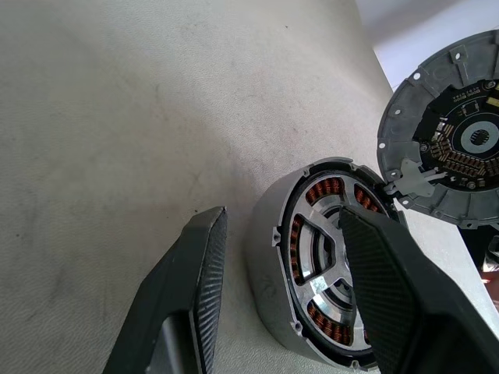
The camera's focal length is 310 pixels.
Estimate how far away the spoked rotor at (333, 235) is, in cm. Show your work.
Actual size ≈ 7.3 cm
Endpoints: (322, 337), (341, 173)
Apparent size = √((341 - 322)² + (337 - 173)²) = 165 px
Distance = focal length · actual size / apparent size = 310 · 7.3 / 165 = 13.7 cm
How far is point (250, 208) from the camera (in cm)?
15.1
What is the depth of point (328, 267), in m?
0.129
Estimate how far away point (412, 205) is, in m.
0.152
